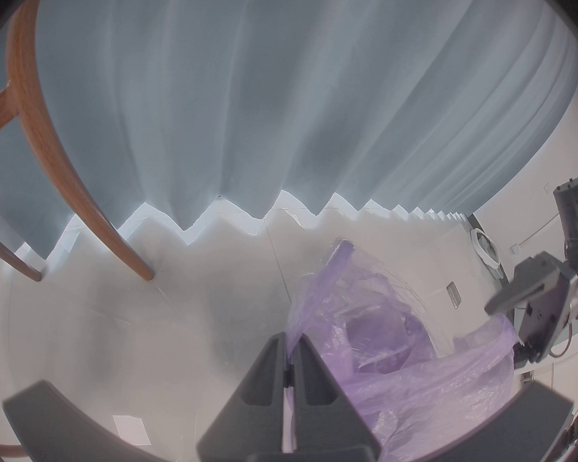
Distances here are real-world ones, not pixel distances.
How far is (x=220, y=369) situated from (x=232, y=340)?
6.6 cm

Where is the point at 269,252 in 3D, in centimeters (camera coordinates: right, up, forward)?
(-5.3, -5.9, 47.2)

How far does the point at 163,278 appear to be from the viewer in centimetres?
34.8

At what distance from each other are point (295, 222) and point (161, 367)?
0.530 meters

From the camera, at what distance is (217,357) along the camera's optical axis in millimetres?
291

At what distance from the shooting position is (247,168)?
0.393 metres

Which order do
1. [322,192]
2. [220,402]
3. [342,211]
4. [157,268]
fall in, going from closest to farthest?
[220,402]
[157,268]
[322,192]
[342,211]

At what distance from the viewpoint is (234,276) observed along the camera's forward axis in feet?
1.324

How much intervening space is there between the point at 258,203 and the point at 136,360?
461 mm

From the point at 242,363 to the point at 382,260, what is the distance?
22.20 inches

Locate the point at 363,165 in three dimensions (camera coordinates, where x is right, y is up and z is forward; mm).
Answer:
(245, 216, 545)

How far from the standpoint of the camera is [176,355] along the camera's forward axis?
0.880 feet

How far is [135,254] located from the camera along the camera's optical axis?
0.875 ft

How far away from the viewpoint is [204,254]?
0.412m

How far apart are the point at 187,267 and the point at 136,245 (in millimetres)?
159

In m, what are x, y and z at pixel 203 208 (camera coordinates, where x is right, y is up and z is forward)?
(-0.222, 0.061, 0.431)

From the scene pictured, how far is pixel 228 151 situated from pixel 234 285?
1.014 ft

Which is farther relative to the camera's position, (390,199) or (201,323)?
(390,199)

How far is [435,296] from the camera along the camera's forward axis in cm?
58.0

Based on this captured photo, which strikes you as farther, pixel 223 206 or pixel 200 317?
pixel 223 206

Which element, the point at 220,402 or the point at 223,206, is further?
the point at 223,206

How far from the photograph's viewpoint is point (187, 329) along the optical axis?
0.999ft

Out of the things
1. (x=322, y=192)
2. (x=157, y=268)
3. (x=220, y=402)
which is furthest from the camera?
(x=322, y=192)
